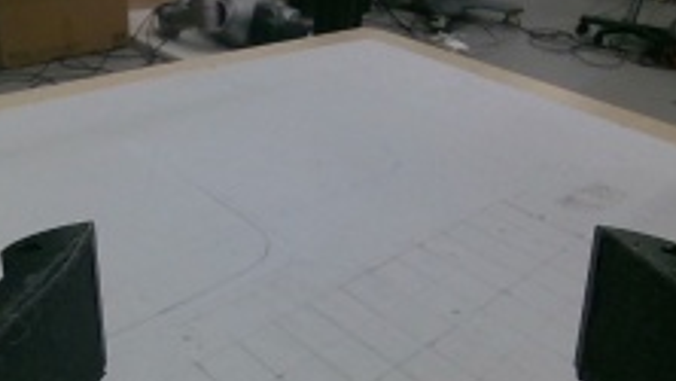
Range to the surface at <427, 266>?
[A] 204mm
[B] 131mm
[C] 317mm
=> [C]
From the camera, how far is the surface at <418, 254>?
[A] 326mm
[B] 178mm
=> [A]
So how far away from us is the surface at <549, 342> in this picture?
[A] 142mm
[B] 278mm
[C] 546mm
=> [B]
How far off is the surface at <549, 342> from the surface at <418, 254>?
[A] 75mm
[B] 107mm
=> [A]
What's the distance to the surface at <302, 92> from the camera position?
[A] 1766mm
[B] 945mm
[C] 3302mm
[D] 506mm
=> [D]
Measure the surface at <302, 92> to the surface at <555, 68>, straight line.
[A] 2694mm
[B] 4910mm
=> [A]
